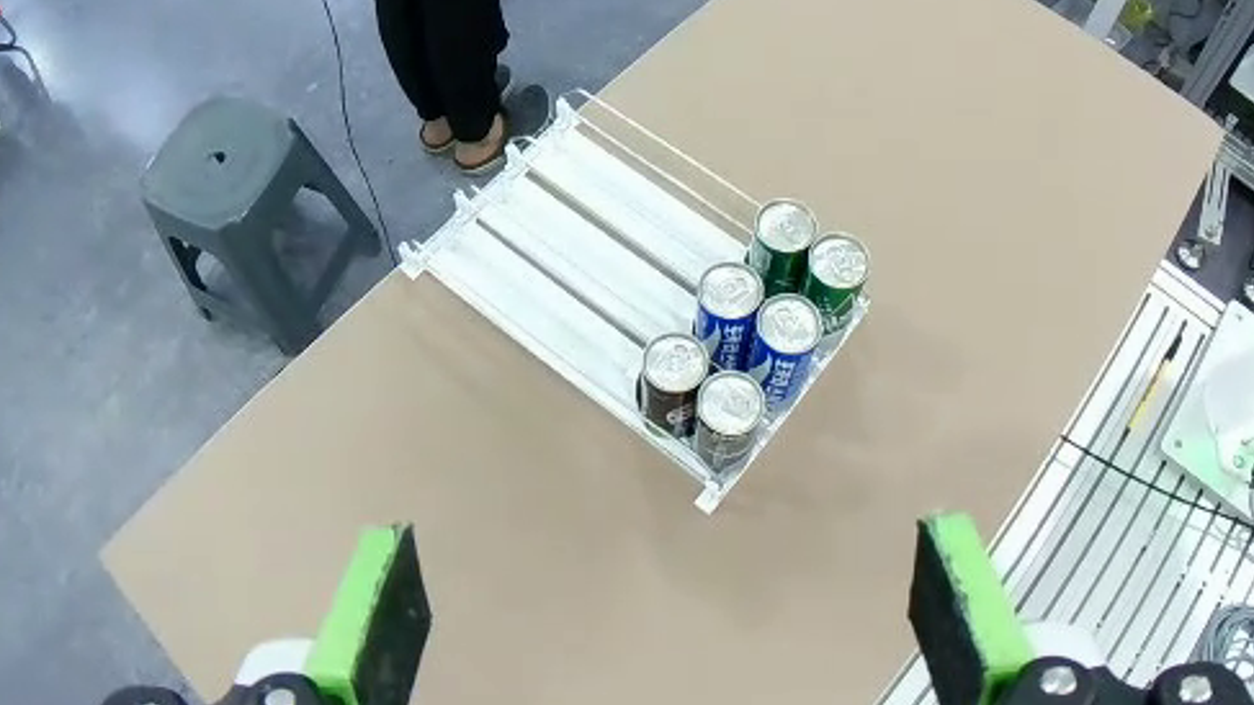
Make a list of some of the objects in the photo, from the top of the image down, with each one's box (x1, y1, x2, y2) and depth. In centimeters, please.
- white wire rack: [399, 93, 868, 512], 89.9 cm
- gray plastic stool: [142, 98, 381, 355], 147.4 cm
- green beverage can: [747, 201, 816, 296], 74.9 cm
- green beverage can: [803, 234, 868, 337], 73.5 cm
- blue beverage can: [695, 262, 765, 371], 71.9 cm
- blue beverage can: [747, 293, 821, 409], 70.6 cm
- silver beverage can: [639, 334, 711, 440], 70.4 cm
- silver beverage can: [695, 373, 765, 476], 69.2 cm

